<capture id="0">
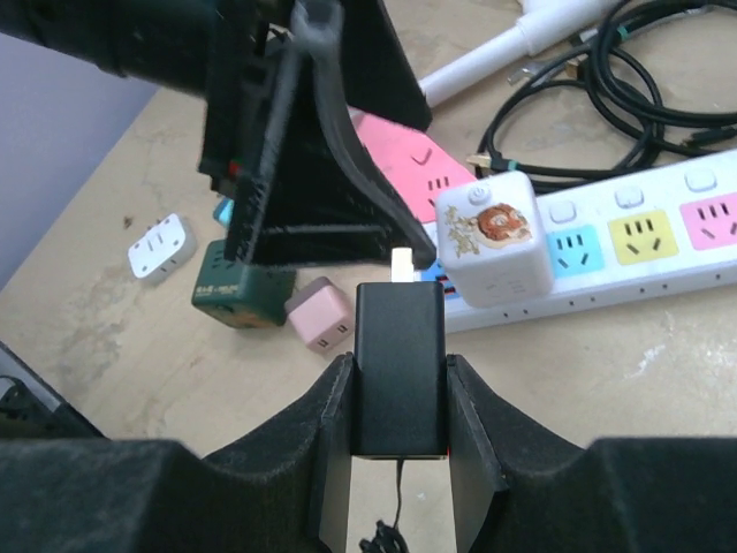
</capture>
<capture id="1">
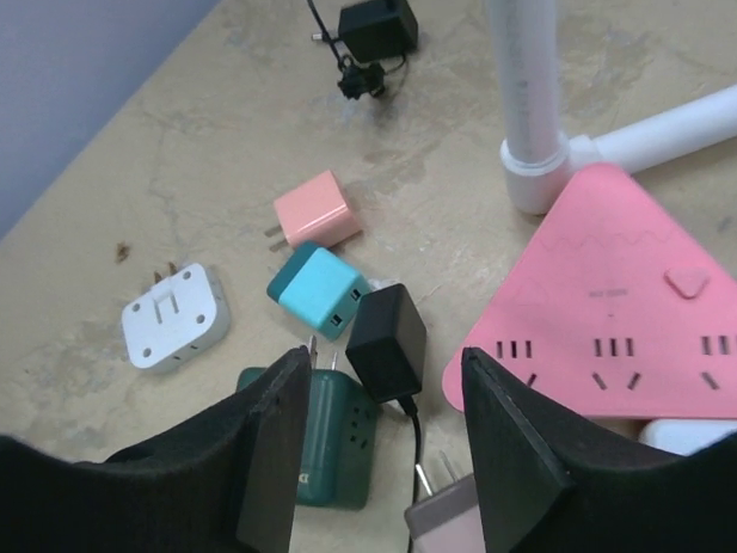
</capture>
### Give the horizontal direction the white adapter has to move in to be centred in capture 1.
right

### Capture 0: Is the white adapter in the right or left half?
right

